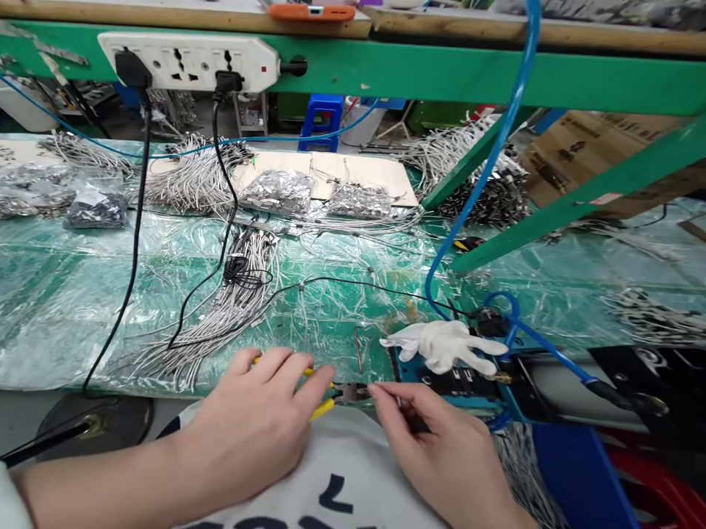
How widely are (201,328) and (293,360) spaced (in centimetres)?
37.8

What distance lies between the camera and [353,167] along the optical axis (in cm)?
98.3

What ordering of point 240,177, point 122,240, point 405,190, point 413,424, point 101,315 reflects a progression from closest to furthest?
point 413,424 → point 101,315 → point 122,240 → point 240,177 → point 405,190

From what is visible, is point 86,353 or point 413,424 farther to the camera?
point 86,353

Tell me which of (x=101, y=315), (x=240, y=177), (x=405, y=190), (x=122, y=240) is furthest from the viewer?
(x=405, y=190)

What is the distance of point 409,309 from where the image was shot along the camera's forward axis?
2.077ft

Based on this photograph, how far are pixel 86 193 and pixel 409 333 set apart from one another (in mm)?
970

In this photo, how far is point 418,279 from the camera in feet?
2.323

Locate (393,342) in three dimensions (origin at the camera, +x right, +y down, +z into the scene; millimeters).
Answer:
(69, 193, 468)

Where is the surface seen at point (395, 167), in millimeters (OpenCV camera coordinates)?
(159, -528, 1046)

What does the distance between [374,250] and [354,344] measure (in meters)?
0.356

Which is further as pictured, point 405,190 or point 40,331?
point 405,190

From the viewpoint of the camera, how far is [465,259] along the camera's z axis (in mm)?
736

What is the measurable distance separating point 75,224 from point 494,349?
1.018 metres

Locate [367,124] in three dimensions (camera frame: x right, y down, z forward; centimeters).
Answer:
(11.5, -173.8, 231.7)

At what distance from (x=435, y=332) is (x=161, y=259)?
0.677 metres

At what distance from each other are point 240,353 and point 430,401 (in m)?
0.163

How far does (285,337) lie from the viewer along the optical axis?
0.494m

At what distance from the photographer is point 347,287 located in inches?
24.72

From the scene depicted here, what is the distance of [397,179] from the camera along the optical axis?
988 millimetres

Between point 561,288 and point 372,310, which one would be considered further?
point 561,288

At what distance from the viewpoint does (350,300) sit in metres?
0.603

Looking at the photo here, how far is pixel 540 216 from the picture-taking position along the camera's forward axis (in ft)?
1.815
